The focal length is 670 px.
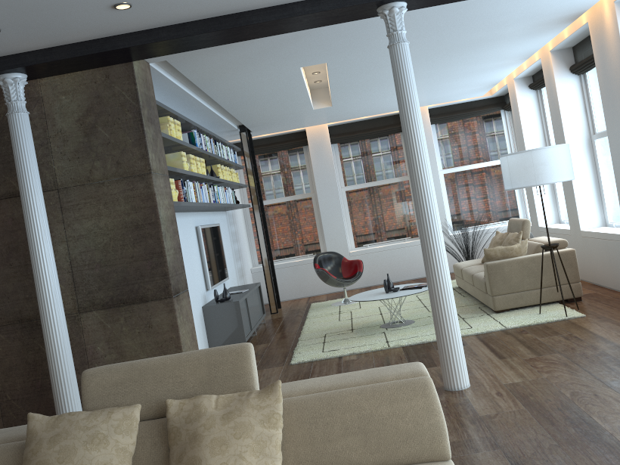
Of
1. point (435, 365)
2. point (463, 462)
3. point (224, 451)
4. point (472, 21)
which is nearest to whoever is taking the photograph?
point (224, 451)

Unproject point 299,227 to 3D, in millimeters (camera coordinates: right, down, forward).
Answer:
(-202, -86, 12428)

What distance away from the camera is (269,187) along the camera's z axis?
12466 mm

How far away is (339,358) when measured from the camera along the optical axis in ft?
22.1

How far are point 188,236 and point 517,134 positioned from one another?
5695mm

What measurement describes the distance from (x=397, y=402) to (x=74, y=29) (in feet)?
11.2

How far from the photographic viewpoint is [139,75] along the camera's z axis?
5.44m

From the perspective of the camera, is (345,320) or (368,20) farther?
(345,320)

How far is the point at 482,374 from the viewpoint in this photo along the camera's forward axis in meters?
5.26

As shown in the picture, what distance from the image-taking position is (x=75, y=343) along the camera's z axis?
5422mm

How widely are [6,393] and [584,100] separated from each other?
7287mm

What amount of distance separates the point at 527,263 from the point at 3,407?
17.7ft

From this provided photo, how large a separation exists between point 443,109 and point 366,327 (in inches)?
219

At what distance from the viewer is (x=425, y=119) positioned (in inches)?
469

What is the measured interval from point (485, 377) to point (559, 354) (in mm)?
734

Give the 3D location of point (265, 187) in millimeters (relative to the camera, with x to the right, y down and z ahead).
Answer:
(-836, -832, 12475)

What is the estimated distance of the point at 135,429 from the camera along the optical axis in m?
2.86

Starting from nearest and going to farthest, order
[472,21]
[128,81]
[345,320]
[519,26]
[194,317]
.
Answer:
[128,81] < [472,21] < [519,26] < [194,317] < [345,320]

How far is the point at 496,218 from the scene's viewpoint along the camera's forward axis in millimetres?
12225

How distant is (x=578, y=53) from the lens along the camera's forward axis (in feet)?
27.1

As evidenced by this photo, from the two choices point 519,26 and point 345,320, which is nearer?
point 519,26

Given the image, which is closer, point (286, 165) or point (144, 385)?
point (144, 385)

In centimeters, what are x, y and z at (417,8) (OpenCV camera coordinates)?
(83, -173, 514)
